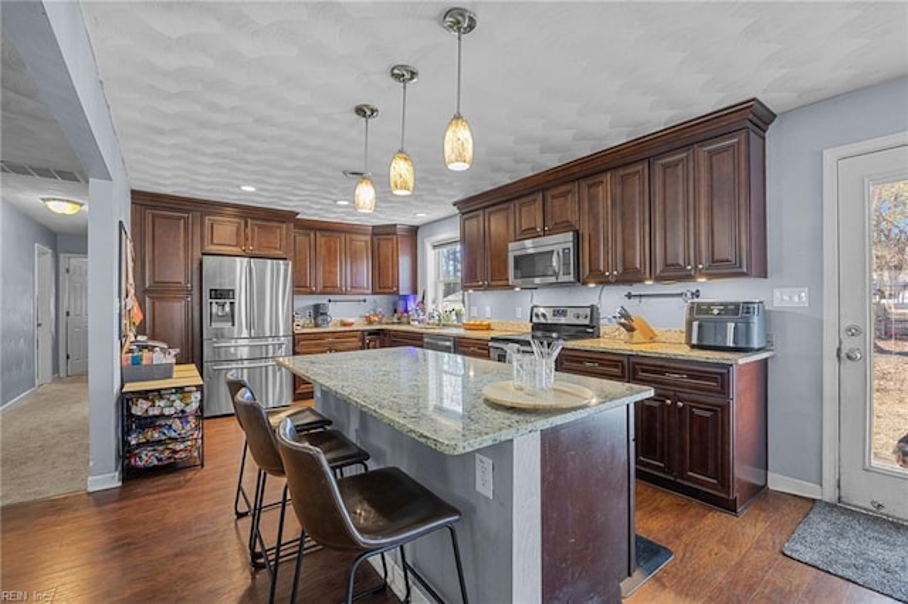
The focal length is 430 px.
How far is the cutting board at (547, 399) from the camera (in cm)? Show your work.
Opposite edges: (482, 394), (596, 397)
Actual span ~ 38.5 cm
Span in pixels = sqrt((596 - 482)**2 + (397 - 394)**2) = 114 px
Depth = focal length * actual span / span in pixels = 430 * 38.5 / 114 = 145.2 cm
